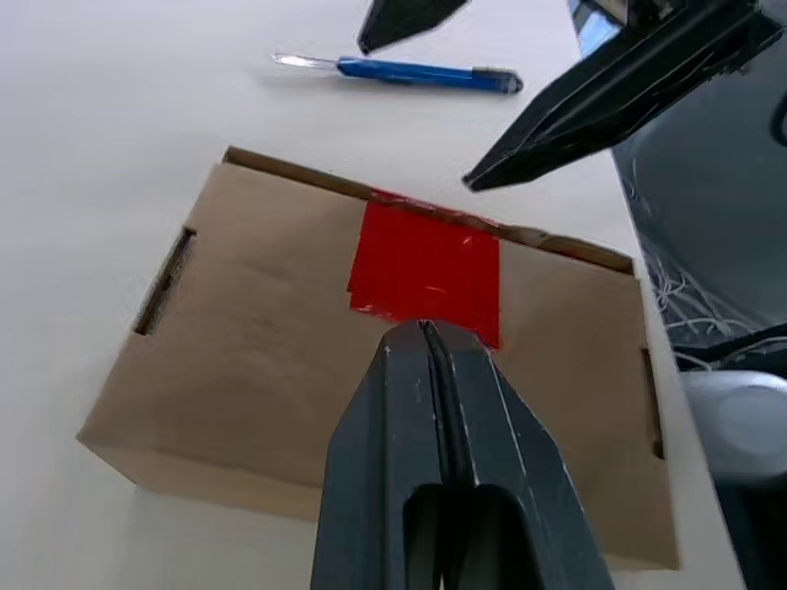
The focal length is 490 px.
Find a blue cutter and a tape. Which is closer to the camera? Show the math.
Blue cutter: pixel (419, 73), depth ≈ 26.1 cm
Tape: pixel (427, 259), depth ≈ 13.8 cm
Depths: 13.8 < 26.1
Closer to the camera: tape
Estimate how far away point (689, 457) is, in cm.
18.9
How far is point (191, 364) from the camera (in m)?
0.110
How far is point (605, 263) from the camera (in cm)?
15.0
